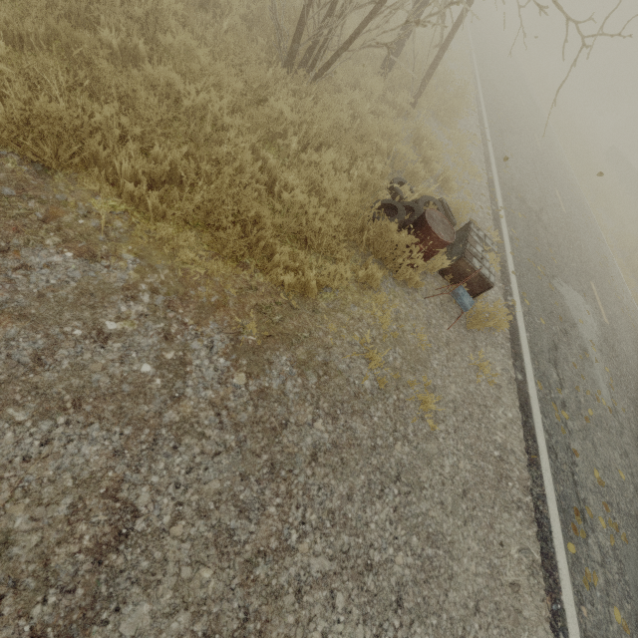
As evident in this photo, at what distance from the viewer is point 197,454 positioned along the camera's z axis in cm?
268

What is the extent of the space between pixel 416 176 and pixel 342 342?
4.50m

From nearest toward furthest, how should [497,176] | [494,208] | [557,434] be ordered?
[557,434]
[494,208]
[497,176]

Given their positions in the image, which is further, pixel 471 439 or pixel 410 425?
pixel 471 439

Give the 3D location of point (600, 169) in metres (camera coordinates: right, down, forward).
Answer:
(19.24, -10.18, 21.80)

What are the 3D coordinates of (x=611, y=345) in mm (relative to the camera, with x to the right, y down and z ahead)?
(7011, 633, 7645)

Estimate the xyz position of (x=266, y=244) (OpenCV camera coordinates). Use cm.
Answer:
(-63, -90, 386)

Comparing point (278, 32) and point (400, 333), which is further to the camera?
point (278, 32)

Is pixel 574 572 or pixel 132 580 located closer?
pixel 132 580

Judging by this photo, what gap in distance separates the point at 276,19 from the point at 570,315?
27.0 feet

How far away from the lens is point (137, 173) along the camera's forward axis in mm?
3275

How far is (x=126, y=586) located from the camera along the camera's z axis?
6.98 ft

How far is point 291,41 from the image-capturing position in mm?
5773

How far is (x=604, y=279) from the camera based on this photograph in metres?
10.0

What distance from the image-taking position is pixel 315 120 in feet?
16.4

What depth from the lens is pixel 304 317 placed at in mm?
3803

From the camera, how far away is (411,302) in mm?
4789

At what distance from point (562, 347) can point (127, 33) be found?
28.7ft

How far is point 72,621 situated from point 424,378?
3799 mm

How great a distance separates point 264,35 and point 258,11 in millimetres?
844

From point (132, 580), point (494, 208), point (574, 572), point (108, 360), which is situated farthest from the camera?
point (494, 208)

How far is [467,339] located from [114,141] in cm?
541

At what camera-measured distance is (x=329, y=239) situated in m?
4.20
